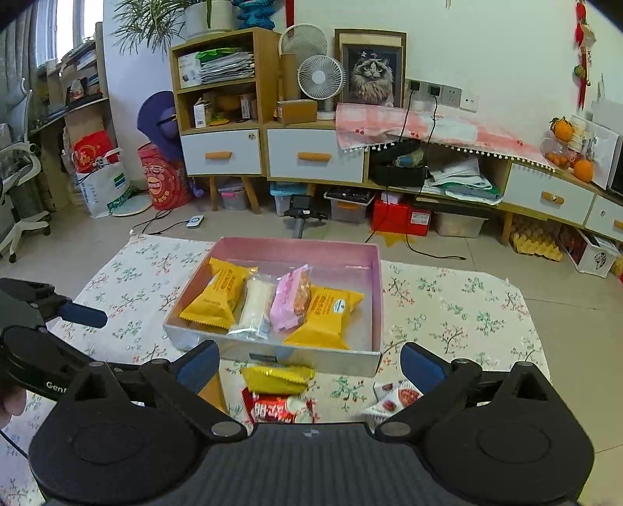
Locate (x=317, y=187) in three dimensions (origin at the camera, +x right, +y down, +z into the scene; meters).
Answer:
(0.018, -0.357, 1.134)

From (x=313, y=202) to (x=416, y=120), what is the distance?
0.490m

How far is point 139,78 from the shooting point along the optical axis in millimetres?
1091

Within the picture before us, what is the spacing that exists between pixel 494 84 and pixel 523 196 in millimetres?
503

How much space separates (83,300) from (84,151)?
1.305m

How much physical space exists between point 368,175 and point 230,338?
882mm

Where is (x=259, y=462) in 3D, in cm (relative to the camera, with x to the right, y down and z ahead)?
(-1.0, 3.5, 4.6)

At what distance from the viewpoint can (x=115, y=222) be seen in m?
1.300

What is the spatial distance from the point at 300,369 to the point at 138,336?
0.776ft

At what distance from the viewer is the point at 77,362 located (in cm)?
13.6

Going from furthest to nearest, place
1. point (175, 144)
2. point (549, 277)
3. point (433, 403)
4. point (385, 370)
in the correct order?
point (175, 144) → point (549, 277) → point (385, 370) → point (433, 403)

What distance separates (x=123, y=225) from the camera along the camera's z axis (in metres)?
1.264

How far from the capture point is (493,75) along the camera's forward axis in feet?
2.655

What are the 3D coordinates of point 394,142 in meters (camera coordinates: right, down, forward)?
(0.278, -0.453, 0.888)

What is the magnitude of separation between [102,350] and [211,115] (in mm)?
1047

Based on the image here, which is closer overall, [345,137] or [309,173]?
[345,137]

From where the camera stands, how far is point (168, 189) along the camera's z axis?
49.79 inches

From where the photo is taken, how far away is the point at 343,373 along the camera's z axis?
301mm

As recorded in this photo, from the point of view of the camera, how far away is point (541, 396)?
0.061 metres

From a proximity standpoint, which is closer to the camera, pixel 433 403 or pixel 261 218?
pixel 433 403

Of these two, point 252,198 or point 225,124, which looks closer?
point 225,124

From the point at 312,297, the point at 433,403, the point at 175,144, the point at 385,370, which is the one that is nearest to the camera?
the point at 433,403

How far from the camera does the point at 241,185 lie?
117.9 centimetres
